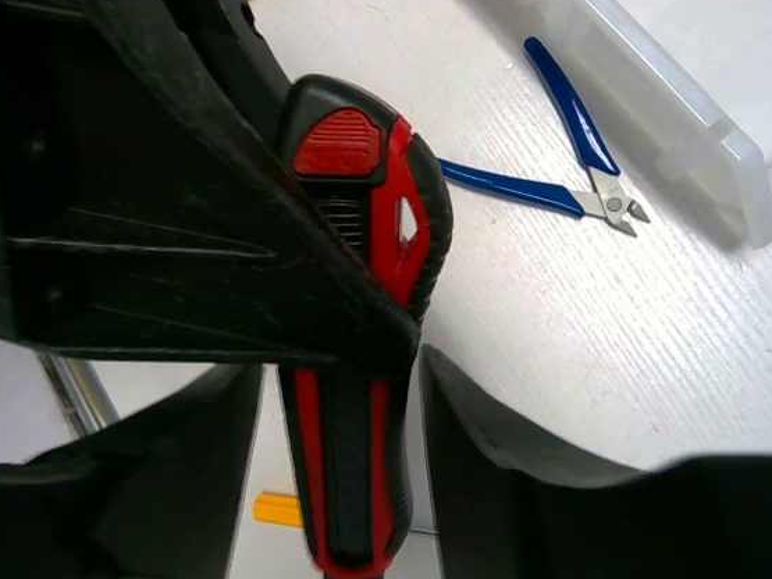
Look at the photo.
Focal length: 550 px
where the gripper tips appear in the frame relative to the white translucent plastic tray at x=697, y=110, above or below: below
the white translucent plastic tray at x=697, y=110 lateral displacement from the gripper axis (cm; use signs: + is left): -14.0
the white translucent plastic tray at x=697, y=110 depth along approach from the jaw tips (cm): 11.5
